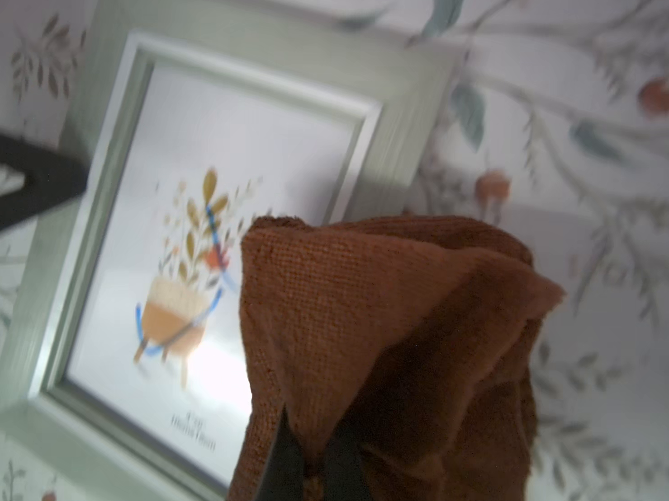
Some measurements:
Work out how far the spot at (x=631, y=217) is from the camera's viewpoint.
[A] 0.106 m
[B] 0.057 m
[A] 0.106 m
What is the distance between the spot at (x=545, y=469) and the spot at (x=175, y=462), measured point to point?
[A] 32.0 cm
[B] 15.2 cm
[B] 15.2 cm
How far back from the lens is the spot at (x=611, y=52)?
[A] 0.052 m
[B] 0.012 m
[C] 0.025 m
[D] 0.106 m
[D] 0.106 m
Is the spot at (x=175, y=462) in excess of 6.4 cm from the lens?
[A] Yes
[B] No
[A] Yes
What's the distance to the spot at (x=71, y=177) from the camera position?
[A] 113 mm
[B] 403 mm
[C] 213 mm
[A] 113 mm
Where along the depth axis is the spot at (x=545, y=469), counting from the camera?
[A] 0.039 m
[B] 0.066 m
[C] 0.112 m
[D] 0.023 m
[C] 0.112 m
